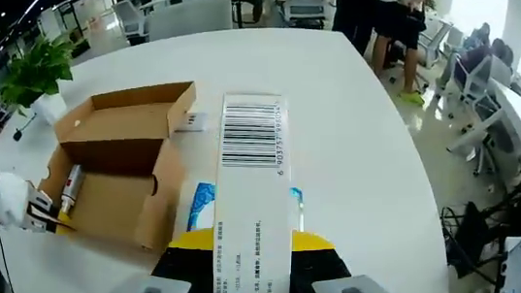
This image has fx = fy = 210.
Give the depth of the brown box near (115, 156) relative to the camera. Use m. Around 0.286 m.
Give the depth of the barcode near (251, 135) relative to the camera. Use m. Around 0.087 m.
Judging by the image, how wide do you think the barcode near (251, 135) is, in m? 0.024 m
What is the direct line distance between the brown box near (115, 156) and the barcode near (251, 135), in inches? I'd say 11.3 in.
